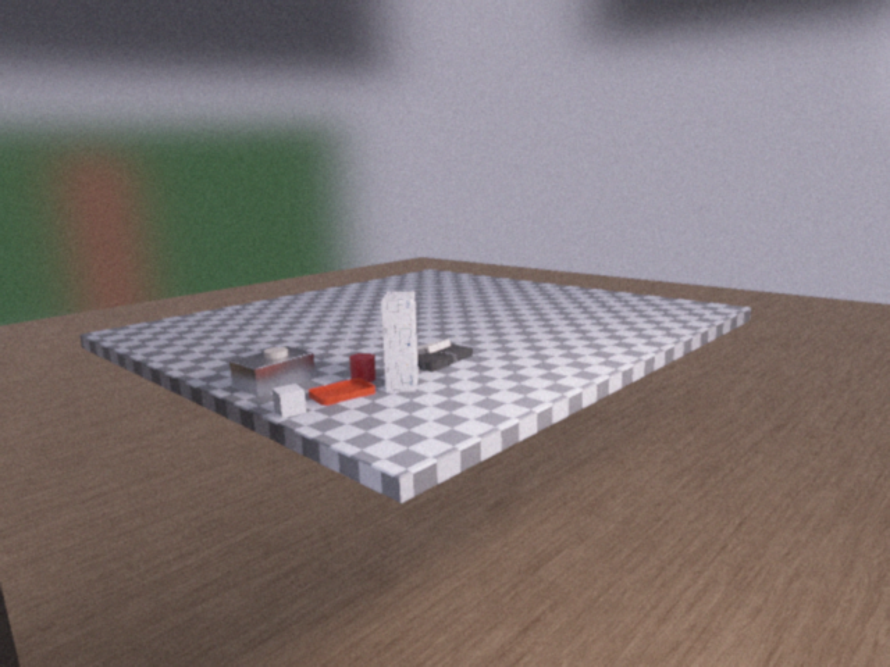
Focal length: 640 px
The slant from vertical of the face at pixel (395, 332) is 0 deg.
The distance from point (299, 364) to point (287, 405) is 5 in.
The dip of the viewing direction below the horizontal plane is 14 deg.
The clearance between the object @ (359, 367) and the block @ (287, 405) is 4 in.
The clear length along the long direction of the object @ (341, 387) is 3 in.
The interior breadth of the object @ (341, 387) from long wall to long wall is 2 in.
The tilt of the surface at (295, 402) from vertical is 0 deg.
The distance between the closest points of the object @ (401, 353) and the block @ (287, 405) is 5 in.
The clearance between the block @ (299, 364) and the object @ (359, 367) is 2 in.
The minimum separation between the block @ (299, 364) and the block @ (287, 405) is 3 in.
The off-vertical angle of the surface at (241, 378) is 0 deg.
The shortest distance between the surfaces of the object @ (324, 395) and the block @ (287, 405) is 1 in.
